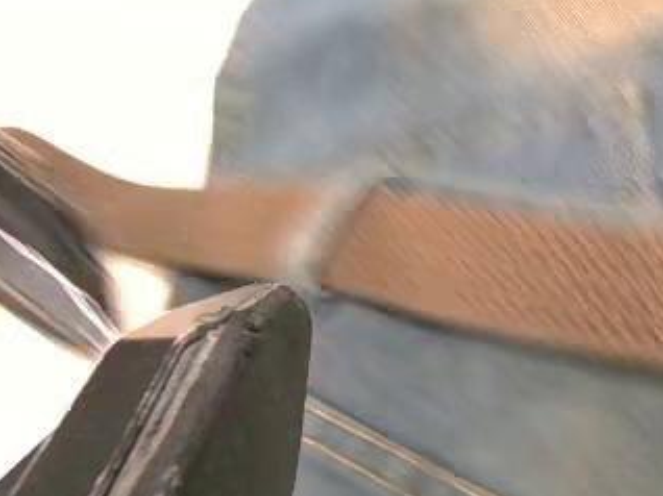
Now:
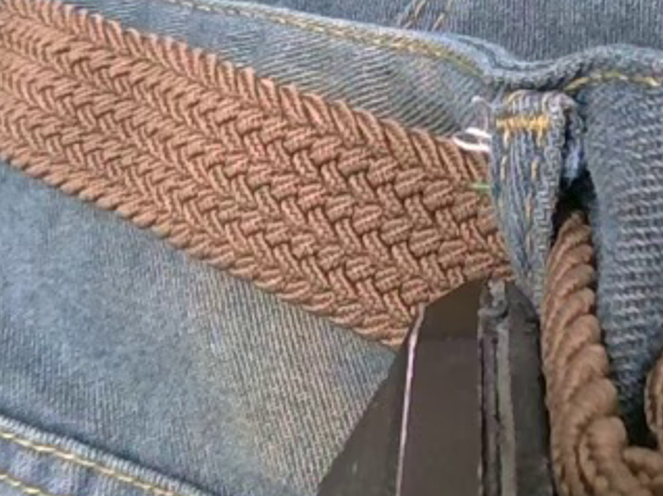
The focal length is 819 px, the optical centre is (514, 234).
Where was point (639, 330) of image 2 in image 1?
out of view
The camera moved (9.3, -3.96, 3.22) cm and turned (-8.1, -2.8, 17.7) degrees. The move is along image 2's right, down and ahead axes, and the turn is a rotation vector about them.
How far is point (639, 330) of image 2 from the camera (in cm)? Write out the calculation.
In image 1: out of view, so can't triangulate
Estimated depth ~ 7.0 cm
